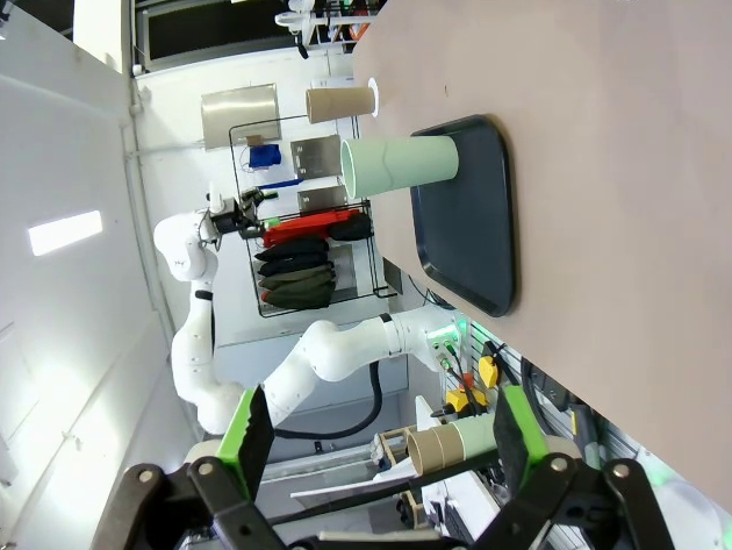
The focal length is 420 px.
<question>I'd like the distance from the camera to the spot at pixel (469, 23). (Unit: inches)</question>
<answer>About 18.1 inches.</answer>
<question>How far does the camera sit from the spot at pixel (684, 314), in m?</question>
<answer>About 0.248 metres.</answer>
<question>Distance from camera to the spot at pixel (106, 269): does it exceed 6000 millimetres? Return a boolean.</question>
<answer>False</answer>
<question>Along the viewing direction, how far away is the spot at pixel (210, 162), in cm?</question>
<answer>About 399.2 centimetres.</answer>
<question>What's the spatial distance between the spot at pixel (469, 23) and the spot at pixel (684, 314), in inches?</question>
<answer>About 16.6 inches.</answer>
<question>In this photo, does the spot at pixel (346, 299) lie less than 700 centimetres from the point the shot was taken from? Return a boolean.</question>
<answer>True</answer>
